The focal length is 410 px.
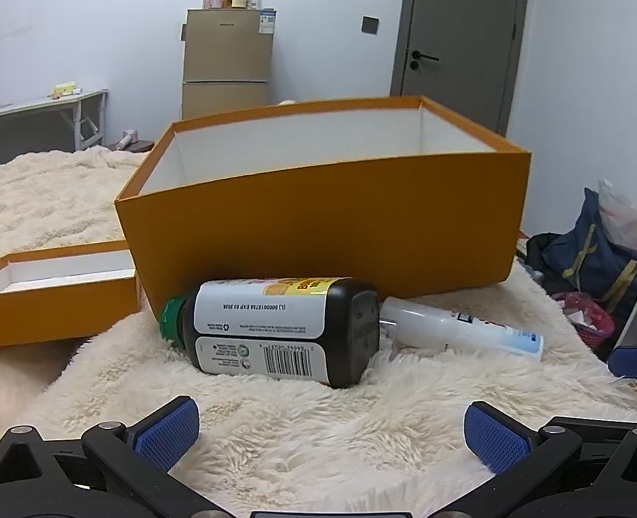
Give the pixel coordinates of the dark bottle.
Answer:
(280,329)

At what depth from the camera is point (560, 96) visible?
1.612 metres

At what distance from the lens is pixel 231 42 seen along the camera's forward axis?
4.569ft

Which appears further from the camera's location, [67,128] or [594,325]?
[67,128]

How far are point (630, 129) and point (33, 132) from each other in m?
2.517

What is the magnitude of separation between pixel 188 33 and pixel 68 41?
69.1 cm

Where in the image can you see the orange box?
[322, 226]

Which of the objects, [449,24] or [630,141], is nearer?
[630,141]

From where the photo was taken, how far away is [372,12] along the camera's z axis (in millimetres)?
1710

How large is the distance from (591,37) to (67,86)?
2.332 metres

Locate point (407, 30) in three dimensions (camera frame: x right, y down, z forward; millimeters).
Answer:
(422, -1133, 1746)

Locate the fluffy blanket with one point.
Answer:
(317, 432)

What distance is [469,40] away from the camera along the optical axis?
1799 millimetres

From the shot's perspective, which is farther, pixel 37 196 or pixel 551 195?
pixel 551 195

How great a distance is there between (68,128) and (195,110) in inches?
23.09

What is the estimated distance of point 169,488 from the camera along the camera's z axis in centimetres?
6.3

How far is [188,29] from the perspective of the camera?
133.6 centimetres

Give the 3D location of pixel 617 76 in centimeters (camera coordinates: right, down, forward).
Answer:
(123.5, -82.0, 125.1)

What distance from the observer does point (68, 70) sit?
1508 millimetres

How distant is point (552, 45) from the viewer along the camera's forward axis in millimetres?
1616
